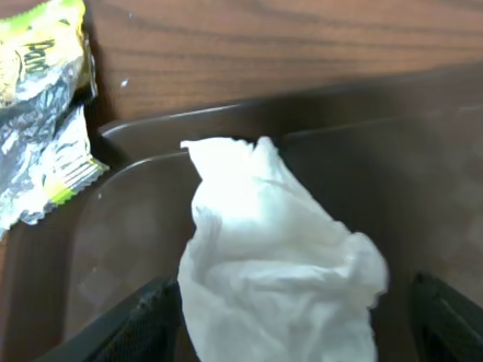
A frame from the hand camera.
If y grows downward from the top of the photo, does the yellow-green snack wrapper have a smaller y than the crumpled white tissue? Answer: yes
After flipping this image so top swaps with bottom, is the yellow-green snack wrapper on the right or left? Answer: left
If a strip of tape covers one side edge of the picture far enough to hide the yellow-green snack wrapper but not the crumpled white tissue, which edge is it on: left or right? Answer: left
